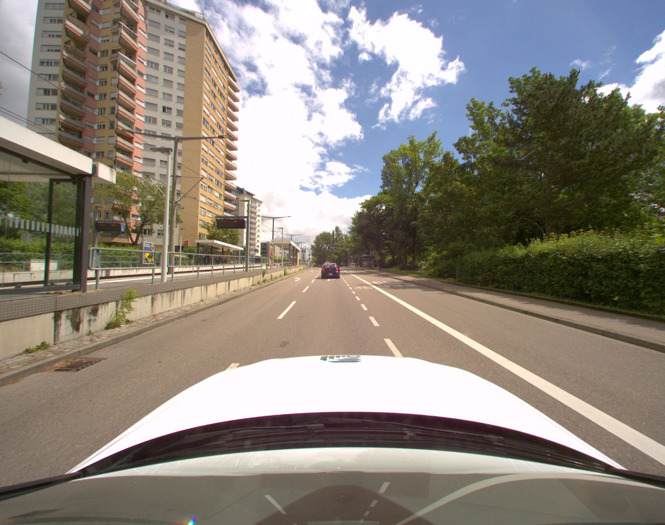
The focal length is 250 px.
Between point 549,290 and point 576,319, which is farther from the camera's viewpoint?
point 549,290

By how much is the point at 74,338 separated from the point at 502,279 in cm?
1421

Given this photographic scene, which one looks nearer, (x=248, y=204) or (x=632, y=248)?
(x=632, y=248)

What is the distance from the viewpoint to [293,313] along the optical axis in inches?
287

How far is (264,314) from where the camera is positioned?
735 cm

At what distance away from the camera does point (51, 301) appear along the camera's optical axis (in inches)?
168

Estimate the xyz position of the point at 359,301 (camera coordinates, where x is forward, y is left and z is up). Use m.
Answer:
(9.58, -0.84, -1.52)

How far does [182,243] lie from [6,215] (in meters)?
27.4

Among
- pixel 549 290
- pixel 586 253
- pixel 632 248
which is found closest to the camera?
pixel 632 248

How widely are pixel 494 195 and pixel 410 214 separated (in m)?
22.3

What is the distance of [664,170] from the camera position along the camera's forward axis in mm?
14581

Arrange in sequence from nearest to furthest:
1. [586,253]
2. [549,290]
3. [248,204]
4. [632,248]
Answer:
[632,248] → [586,253] → [549,290] → [248,204]

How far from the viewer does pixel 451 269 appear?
2227 centimetres

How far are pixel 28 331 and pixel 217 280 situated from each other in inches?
256

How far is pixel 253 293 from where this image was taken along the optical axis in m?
12.5

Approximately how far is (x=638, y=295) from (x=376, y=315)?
659 cm

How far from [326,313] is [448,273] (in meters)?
18.0

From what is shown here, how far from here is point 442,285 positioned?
14.2m

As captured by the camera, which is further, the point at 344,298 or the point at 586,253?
the point at 344,298

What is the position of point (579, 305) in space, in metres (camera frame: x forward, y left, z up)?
(7.44, -7.24, -1.31)

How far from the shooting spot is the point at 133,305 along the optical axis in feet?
19.7

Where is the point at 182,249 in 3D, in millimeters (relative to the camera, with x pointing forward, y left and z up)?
(52343, 32507, 2488)

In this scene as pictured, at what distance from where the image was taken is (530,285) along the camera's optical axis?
9.86 m
